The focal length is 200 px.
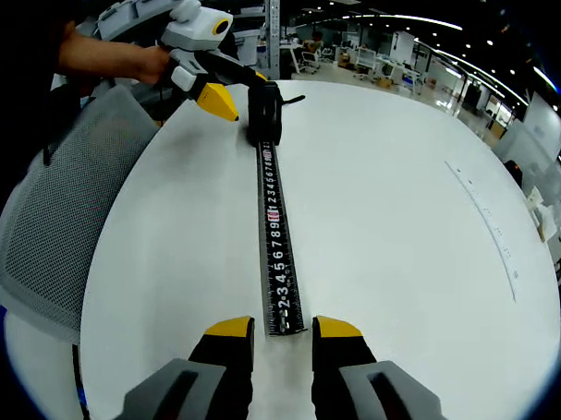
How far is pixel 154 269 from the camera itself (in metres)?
0.151

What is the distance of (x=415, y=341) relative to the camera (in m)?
0.109

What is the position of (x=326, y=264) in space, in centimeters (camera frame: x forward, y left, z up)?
(15.8, -3.9, -4.6)

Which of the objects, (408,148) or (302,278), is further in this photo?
(408,148)

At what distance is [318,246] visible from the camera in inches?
6.66

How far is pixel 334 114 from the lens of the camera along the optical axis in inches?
13.68

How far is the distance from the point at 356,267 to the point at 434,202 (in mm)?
167

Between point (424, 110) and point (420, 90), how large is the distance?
4715mm

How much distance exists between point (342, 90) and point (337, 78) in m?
3.717

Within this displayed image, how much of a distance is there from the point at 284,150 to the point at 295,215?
111mm

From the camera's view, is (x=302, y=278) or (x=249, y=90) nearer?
(x=302, y=278)

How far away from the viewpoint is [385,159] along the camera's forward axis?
0.848 feet

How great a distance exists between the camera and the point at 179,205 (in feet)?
0.655

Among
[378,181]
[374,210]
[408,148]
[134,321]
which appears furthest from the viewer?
[408,148]

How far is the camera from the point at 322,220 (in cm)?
18.7

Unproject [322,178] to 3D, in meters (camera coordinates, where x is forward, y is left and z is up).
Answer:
(0.225, -0.049, 0.037)

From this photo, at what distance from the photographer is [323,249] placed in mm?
167

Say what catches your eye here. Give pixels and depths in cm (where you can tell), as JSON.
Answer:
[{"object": "grey mesh chair", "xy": [51, 226]}, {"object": "blade", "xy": [276, 236], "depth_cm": 16.2}]
